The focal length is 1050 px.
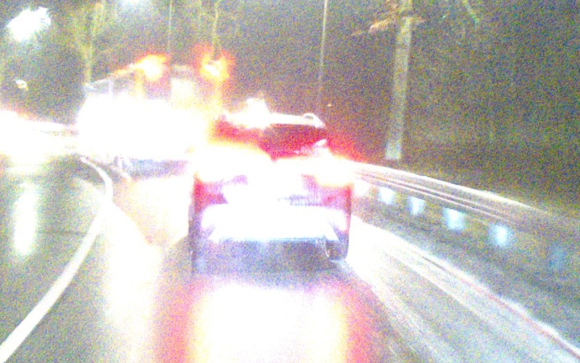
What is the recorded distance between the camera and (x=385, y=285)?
10123mm

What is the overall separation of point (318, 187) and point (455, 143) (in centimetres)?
2088

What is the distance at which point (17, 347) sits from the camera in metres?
7.12

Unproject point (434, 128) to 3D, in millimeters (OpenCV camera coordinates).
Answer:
(4463, -1541, 32411)

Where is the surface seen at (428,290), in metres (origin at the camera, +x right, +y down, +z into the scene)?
(1.29, 0.96, 9.86)

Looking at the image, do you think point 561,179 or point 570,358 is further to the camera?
point 561,179

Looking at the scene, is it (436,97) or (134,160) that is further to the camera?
(436,97)

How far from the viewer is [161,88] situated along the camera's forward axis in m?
28.4

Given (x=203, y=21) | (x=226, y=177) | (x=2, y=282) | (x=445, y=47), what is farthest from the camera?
(x=203, y=21)

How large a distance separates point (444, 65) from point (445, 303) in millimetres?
25264

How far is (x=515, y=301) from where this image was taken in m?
8.95

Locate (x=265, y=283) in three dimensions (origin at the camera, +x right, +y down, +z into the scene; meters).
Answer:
(-0.23, 0.92, 10.05)

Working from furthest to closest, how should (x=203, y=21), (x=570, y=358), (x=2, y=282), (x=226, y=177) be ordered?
1. (x=203, y=21)
2. (x=226, y=177)
3. (x=2, y=282)
4. (x=570, y=358)

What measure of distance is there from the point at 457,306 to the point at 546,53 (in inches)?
971

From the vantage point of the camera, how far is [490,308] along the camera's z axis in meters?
8.92

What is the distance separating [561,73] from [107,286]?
1989 centimetres

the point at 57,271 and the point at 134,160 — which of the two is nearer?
the point at 57,271

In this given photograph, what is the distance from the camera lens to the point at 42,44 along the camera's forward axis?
248 feet

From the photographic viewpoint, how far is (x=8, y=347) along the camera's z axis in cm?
709

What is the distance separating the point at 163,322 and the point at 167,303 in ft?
2.70

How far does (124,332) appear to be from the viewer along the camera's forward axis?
7.62 m

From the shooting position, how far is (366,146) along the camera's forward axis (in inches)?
416

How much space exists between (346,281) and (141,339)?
11.1ft
